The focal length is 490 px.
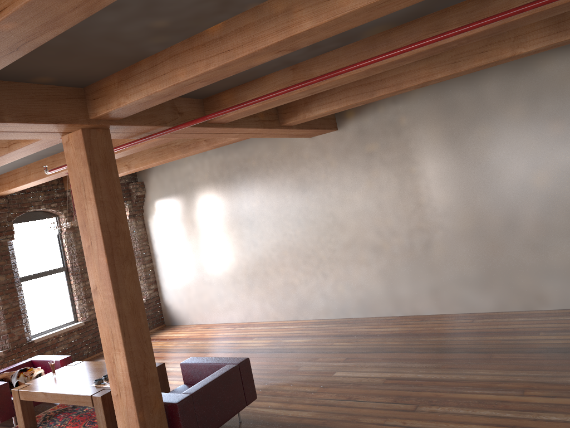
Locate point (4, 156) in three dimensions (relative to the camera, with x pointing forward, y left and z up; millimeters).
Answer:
(4867, 2766, 344)

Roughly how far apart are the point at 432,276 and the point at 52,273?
6.57 metres

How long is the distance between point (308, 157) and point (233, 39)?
521 centimetres

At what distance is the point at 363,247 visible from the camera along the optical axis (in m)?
7.97

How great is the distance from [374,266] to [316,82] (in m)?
4.66

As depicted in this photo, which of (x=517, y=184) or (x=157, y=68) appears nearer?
(x=157, y=68)

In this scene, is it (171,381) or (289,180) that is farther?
(289,180)

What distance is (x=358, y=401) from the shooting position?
5.01 metres

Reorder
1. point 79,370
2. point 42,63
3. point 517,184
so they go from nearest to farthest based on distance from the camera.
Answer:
point 42,63
point 79,370
point 517,184

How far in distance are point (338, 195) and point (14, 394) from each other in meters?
5.26

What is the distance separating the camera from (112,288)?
4115 millimetres

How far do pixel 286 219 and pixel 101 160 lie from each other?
4807mm

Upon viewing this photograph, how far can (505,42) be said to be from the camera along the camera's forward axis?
5018 mm

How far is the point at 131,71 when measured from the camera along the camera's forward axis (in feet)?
12.3

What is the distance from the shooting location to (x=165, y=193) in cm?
1023

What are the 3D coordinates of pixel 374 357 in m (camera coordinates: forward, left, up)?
(6.16, -1.12, -2.08)

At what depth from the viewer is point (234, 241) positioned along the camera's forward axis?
9373 mm

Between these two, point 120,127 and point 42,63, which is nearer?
point 42,63

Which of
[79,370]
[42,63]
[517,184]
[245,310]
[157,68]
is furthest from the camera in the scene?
[245,310]

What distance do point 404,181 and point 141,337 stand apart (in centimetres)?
468

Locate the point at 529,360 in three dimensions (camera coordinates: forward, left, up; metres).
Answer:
(5.16, -2.56, -1.77)

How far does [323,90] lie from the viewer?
4778mm

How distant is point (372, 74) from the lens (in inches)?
178
